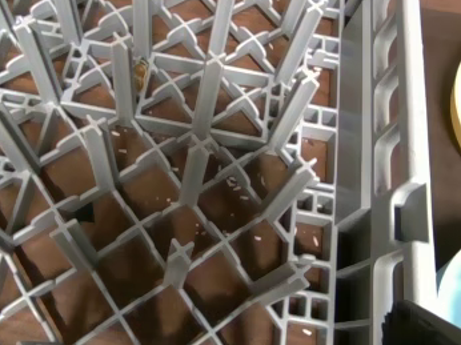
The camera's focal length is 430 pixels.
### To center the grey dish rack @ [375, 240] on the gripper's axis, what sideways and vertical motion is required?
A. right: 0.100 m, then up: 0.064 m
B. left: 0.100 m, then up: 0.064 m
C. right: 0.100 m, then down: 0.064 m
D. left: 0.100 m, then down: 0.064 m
C.

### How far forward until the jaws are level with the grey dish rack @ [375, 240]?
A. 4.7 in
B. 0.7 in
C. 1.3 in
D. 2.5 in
A.

